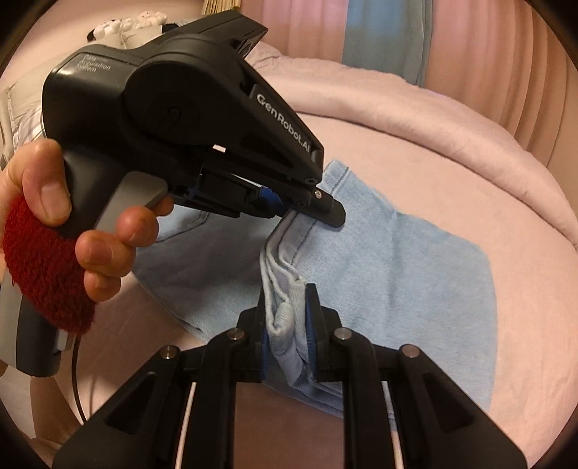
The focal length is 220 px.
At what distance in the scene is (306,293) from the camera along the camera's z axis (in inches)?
4.55

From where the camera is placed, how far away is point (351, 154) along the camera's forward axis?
1.112ft

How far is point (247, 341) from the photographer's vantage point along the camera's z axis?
76 mm

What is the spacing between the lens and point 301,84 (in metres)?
0.46

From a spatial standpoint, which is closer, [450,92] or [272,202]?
[272,202]

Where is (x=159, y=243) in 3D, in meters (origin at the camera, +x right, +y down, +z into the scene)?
(-0.118, 0.007, 0.180)

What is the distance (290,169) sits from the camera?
0.327ft

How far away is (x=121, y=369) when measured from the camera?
0.10 m

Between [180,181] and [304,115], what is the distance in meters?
0.47

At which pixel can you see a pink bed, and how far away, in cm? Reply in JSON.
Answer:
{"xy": [451, 172], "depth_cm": 33.9}

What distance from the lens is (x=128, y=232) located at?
0.07 metres

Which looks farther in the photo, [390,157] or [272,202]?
[390,157]

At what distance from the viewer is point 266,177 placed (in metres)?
0.11

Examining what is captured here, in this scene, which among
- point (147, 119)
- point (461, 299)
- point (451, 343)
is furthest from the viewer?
point (461, 299)

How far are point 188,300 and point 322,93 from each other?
50.5cm

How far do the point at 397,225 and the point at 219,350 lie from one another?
187 millimetres

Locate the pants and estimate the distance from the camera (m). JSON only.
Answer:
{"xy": [396, 274], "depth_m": 0.166}

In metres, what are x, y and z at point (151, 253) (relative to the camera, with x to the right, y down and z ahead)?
(-0.123, 0.015, 0.173)
